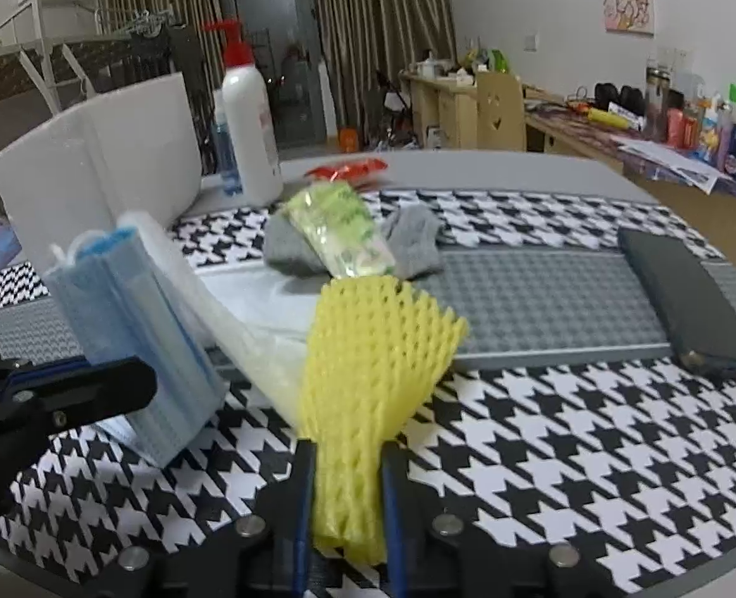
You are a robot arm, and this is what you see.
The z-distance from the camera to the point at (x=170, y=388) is 13 centimeters.
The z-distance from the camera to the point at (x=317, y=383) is 13 centimeters.
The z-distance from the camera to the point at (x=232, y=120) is 32 centimeters.
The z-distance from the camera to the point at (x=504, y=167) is 44 centimeters.
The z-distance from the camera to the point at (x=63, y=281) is 9 centimeters.
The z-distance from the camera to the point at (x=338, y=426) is 11 centimeters.
